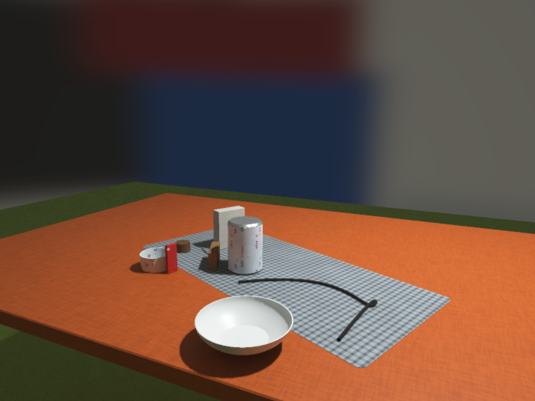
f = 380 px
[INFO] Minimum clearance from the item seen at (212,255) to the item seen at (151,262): 79 mm
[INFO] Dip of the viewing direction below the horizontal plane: 13 deg
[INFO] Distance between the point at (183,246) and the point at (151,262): 129 mm
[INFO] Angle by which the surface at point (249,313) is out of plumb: 53 deg
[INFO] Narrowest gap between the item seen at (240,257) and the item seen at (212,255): 23 mm
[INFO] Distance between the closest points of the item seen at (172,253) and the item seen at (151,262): 7 mm
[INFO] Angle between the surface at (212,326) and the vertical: 55 deg
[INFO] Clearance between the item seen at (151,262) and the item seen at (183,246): 57 mm
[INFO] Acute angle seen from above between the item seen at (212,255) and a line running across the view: 88 deg
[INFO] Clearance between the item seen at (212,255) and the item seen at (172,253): 65 mm
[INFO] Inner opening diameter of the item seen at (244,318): 139 mm
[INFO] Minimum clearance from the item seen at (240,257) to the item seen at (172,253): 107 mm
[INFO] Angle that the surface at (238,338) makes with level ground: 0 deg
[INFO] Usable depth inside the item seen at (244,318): 33 mm
